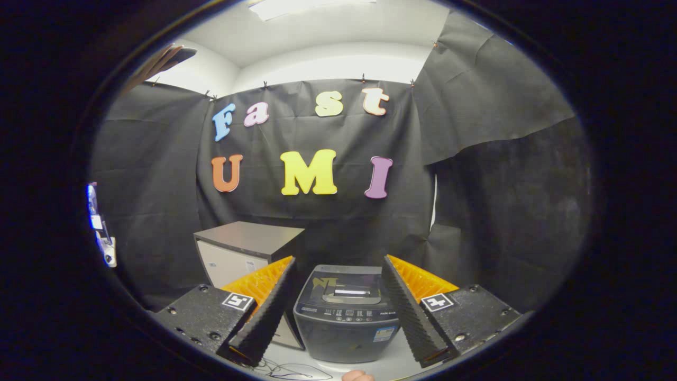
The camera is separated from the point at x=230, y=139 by 104.1 cm.
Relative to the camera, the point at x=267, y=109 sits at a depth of 102.6 cm.
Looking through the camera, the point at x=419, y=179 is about 95.7 cm away.
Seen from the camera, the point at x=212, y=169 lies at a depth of 105.4 cm.
